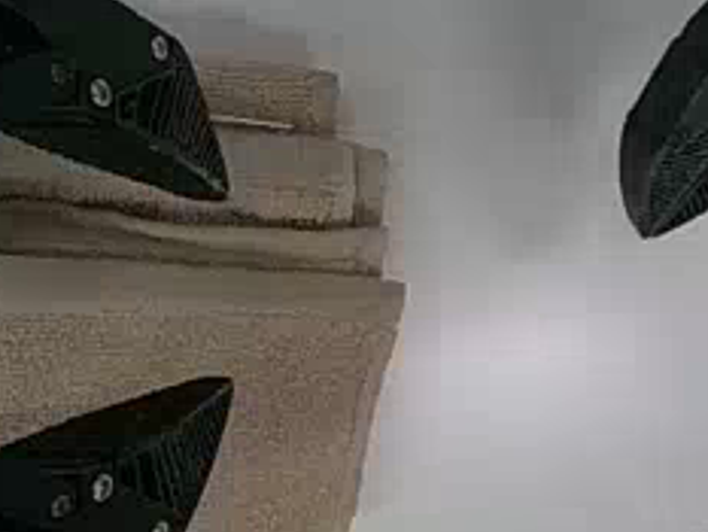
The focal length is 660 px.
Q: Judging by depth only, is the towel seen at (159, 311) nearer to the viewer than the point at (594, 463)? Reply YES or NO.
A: YES.
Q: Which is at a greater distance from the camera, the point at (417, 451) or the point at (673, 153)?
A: The point at (417, 451).
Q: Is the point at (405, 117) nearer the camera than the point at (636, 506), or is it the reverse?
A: The point at (405, 117).
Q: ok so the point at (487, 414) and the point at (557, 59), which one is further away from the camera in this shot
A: The point at (487, 414).
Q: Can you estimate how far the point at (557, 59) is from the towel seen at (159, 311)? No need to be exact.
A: Approx. 19 cm.
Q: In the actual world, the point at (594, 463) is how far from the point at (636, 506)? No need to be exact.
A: Approx. 7 cm.
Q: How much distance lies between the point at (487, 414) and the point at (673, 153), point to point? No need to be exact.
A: Approx. 18 cm.
